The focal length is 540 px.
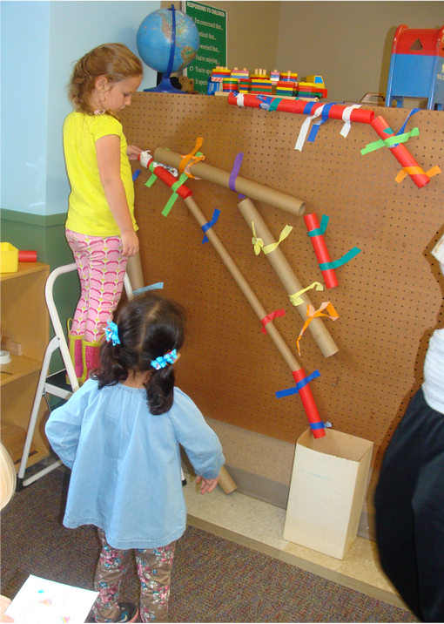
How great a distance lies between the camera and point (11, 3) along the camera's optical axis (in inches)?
82.1

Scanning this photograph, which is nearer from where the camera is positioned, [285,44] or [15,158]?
[15,158]

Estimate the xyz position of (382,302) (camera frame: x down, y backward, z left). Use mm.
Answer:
(-34, -2043, -606)

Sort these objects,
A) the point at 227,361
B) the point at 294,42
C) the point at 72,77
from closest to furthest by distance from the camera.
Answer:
the point at 72,77
the point at 227,361
the point at 294,42

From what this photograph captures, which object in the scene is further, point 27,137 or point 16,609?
point 27,137

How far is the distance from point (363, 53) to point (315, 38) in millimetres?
471

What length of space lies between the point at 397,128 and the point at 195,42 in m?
0.98

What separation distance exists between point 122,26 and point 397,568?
2.32 metres

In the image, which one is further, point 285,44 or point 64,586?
point 285,44

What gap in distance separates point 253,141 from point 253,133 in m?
0.03

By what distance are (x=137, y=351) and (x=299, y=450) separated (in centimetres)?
91

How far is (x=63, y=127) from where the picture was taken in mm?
2117

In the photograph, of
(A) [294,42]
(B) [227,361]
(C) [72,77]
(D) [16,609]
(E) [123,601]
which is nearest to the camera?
(D) [16,609]

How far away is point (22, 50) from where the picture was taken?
211cm

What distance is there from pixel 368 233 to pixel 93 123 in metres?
1.07

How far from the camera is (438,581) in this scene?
40.7 inches

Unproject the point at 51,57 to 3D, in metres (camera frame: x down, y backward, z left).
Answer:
(-0.97, -2.07, 0.65)

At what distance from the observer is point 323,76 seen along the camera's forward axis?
4805mm

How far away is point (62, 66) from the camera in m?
2.12

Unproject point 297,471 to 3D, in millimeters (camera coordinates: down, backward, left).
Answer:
(587, -2000, -278)

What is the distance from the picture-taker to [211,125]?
7.18 feet

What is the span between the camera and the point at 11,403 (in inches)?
96.5

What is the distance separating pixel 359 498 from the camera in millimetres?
2018
